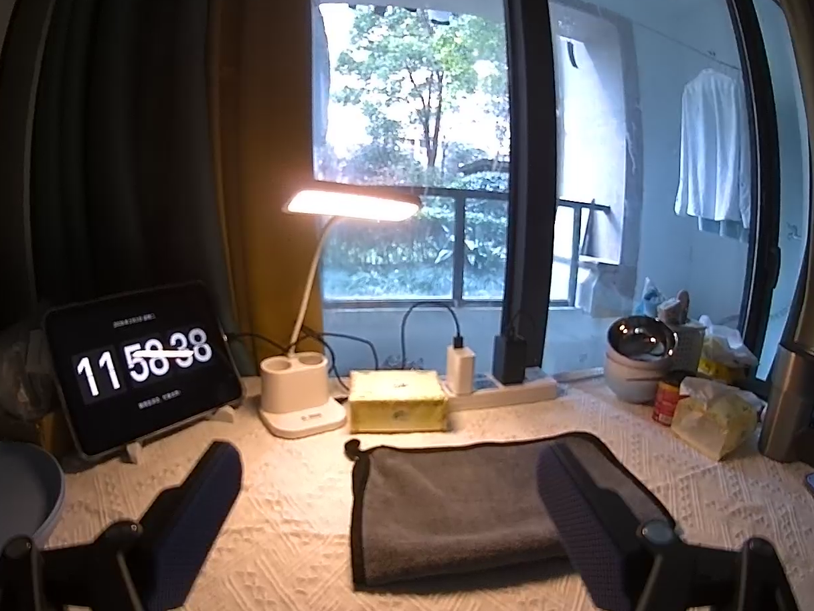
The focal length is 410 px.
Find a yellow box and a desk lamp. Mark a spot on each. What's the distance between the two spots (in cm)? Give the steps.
Yellow box: at (386, 399), depth ≈ 48.3 cm
Desk lamp: at (296, 405), depth ≈ 51.2 cm
Difference in the image plane ≈ 11.5 cm
Depth difference = 51.2 − 48.3 = 2.9 cm
Distance = √(difference in the image plane² + depth difference²) = √(11.5² + 2.9²) = 11.9 cm
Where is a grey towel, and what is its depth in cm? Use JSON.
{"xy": [438, 511], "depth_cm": 34.2}
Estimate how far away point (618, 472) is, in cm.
37.4
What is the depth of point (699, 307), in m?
1.991
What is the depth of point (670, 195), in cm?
186.7
